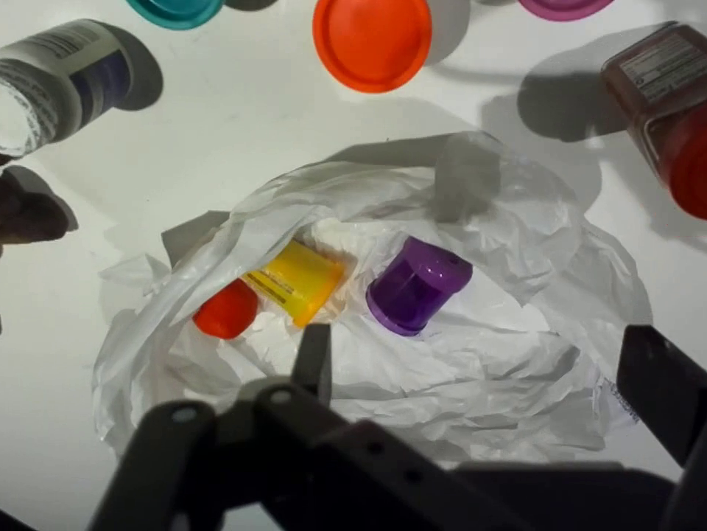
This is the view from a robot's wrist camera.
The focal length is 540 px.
Operator: the white plastic bag seen at (557, 243) vs the surface at (266, 113), which is further away
Robot: surface at (266, 113)
Operator: What is the distance between the camera and the purple cup seen at (420, 287) in m? Number only.
Robot: 0.327
Operator: Is the separation between the yellow cup seen at (297, 280) and the camera under 0.2 m? True or false?
Robot: False
Operator: Next: the surface at (477, 68) or the surface at (351, 400), which is closer to the camera?
Robot: surface at (477, 68)
Operator: The surface at (644, 240) is how far from the camera in m? Number only.
Robot: 0.329
